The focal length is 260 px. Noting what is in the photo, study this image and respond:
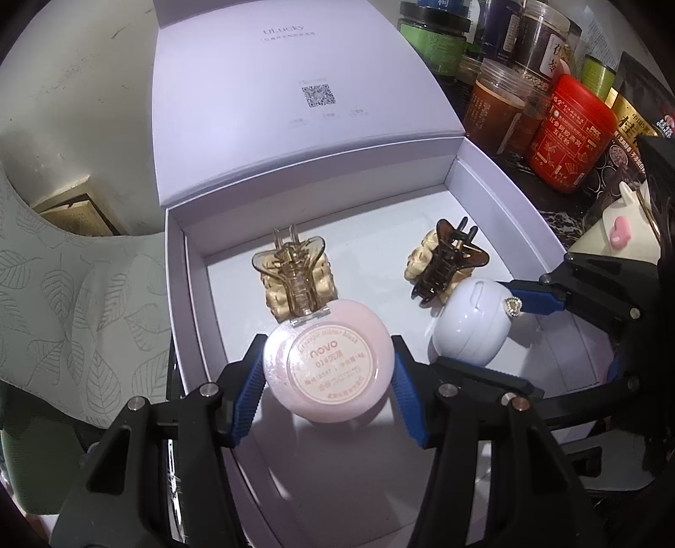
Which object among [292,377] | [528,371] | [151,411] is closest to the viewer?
[151,411]

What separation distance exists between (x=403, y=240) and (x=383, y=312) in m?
0.058

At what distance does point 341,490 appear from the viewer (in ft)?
0.347

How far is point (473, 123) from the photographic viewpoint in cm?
21.0

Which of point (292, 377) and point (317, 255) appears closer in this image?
point (292, 377)

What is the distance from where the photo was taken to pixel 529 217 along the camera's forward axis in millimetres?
140

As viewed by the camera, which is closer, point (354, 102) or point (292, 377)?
point (292, 377)

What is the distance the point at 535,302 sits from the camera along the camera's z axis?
0.364ft

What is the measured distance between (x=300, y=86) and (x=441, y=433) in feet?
0.642

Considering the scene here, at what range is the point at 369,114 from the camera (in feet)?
0.487

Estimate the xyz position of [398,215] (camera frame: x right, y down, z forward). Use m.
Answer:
(0.053, -0.043, 0.194)

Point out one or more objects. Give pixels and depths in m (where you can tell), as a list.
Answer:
- round pink compact (329, 370): 0.098 m
- pink heart (619, 231)
- heart stud (512, 306): 0.097 m
- open lilac box (498, 198): 0.162 m
- leaf-patterned cushion (62, 304)

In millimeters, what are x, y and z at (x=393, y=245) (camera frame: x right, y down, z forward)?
(45, -17, 181)

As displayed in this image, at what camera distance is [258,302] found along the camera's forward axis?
15.8 centimetres

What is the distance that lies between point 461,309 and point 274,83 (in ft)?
0.577

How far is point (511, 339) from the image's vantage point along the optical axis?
0.484 ft

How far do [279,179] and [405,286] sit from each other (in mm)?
104

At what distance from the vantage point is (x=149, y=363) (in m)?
0.387
